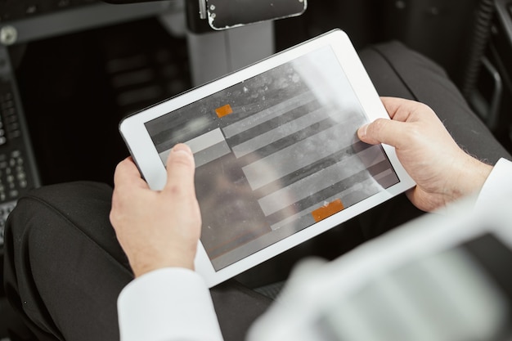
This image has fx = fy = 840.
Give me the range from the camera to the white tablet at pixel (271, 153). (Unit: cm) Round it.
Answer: About 82 centimeters.
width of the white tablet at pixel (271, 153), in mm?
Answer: I'd estimate 240 millimeters.
